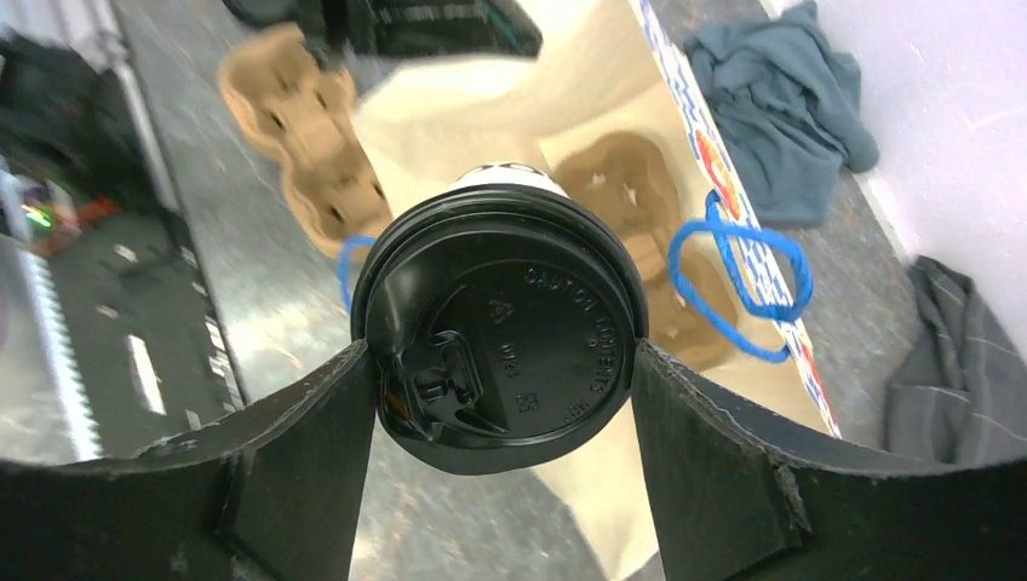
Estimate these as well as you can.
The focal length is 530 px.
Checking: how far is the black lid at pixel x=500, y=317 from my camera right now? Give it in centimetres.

I'd say 13.8 cm.

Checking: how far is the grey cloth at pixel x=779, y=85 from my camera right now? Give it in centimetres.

I'd say 54.7 cm.

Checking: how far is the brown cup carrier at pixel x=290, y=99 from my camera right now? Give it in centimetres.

I'd say 49.5 cm.

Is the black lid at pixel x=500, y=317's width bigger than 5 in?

No

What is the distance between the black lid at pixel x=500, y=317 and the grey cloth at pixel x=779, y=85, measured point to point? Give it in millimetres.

Around 547 mm.

